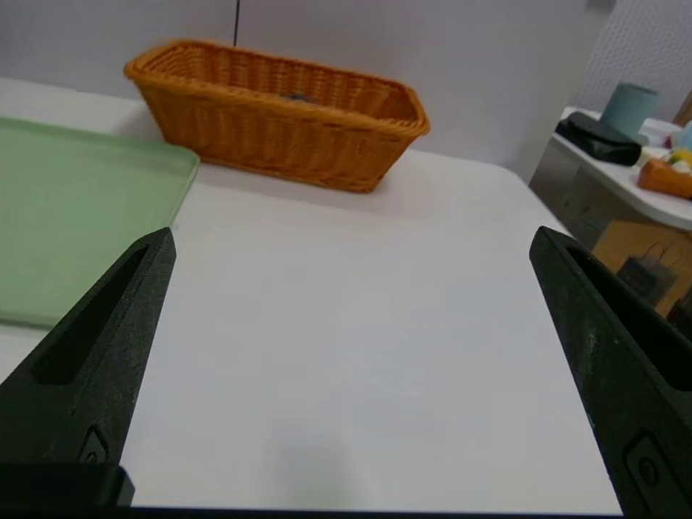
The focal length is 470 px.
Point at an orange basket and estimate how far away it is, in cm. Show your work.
Position in the image: (278, 136)
Opposite edges: (132, 84), (411, 145)
Size in pixels = sqrt((411 - 132)**2 + (145 - 84)**2) = 286 px
Real size ~ 25.8 cm
Depth = focal length * real size / size in pixels = 470 * 25.8 / 286 = 42.4 cm
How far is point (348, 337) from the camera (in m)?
0.301
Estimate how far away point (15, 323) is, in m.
0.260
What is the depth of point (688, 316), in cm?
129.9
